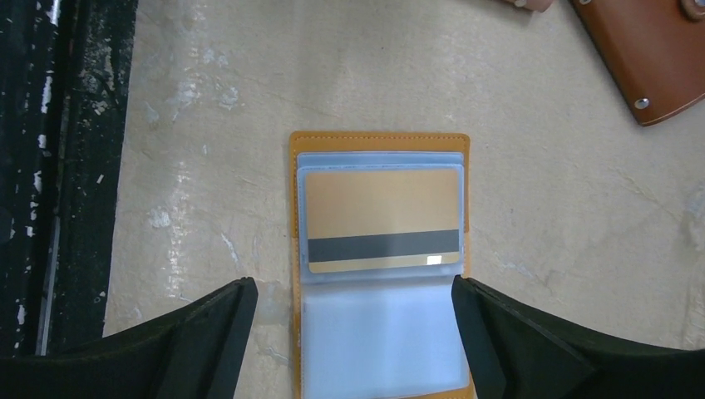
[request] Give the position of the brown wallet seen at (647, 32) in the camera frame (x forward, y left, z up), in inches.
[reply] 8.3, -6.7, 4.0
